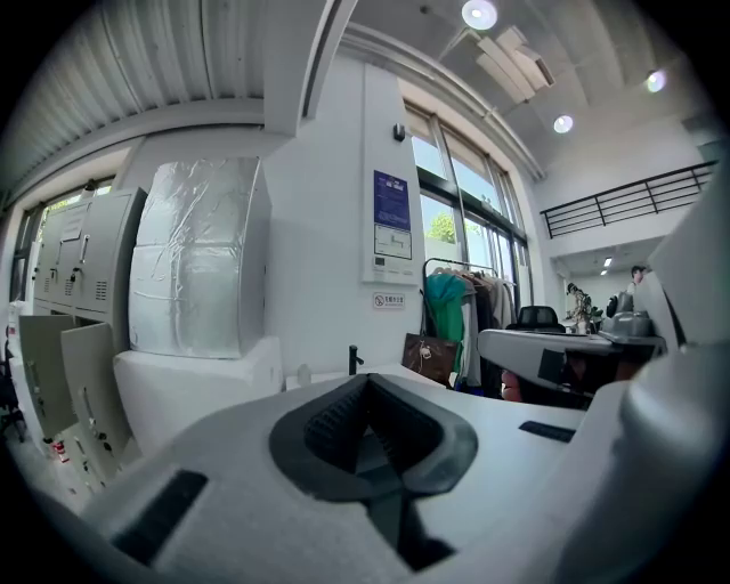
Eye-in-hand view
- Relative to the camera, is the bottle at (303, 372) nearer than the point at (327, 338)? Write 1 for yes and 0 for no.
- 1
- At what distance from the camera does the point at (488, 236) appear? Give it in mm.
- About 2408 mm.
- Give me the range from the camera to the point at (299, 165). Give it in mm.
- 972 mm or so.
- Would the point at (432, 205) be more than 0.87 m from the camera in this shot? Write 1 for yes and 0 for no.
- 1
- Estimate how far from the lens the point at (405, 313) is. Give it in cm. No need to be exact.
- 120 cm, roughly.
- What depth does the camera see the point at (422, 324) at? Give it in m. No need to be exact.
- The depth is 1.21 m.
